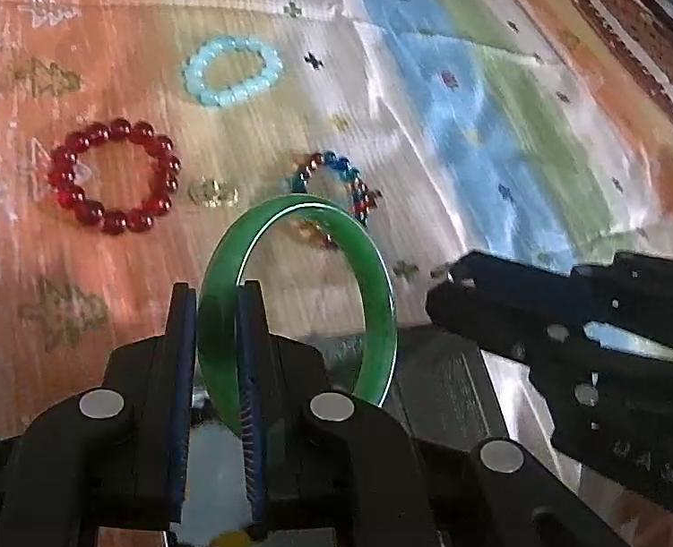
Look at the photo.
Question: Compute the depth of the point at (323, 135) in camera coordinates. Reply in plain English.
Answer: It's 358 millimetres away.

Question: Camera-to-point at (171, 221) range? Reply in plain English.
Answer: That's 279 millimetres.

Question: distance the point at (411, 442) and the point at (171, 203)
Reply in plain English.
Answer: Roughly 234 millimetres in a straight line.

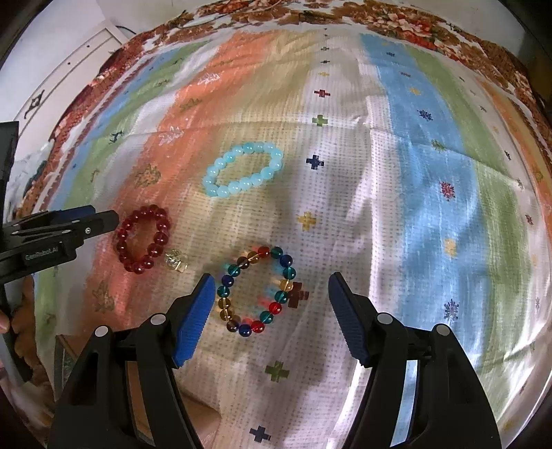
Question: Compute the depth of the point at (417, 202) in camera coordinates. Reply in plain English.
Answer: It's 160 millimetres away.

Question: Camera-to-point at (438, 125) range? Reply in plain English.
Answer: That's 190 millimetres.

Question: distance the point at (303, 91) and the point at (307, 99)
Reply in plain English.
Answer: Roughly 20 millimetres in a straight line.

